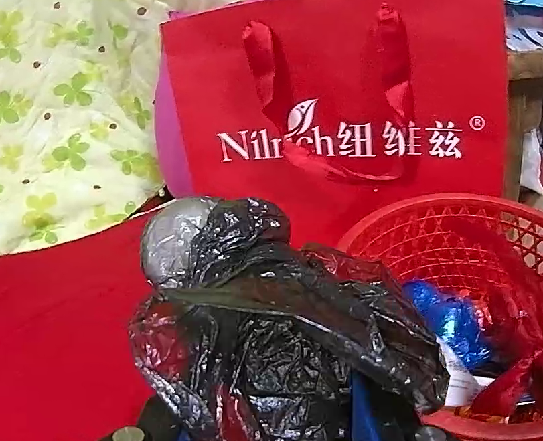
[request] Estimate depth: point column 440, row 285.
A. 388 mm
B. 216 mm
[reply] A
[request] I need the depth offset of point column 304, row 25 relative to point column 165, row 225, please.
A. 160 mm
B. 226 mm
[reply] B
[request] I need to know which is nearer the camera, point column 169, row 246 or point column 202, row 158.
A. point column 169, row 246
B. point column 202, row 158
[reply] A
